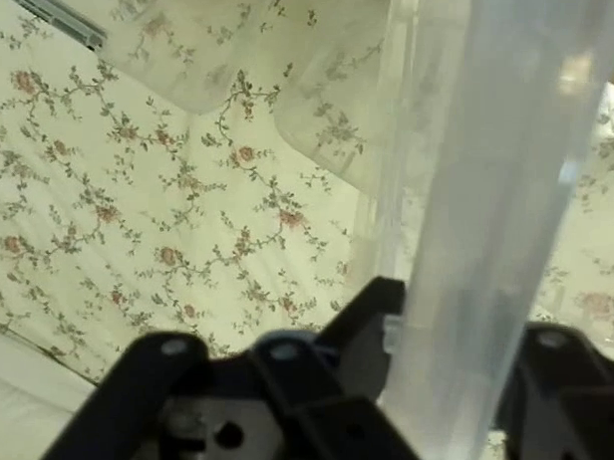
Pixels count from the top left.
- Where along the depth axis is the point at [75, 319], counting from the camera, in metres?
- Maybe 1.355 m.
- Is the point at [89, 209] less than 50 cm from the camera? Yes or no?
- no
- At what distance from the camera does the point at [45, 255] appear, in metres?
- Approximately 1.273 m.
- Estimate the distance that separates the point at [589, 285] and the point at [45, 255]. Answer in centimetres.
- About 88.5 cm.
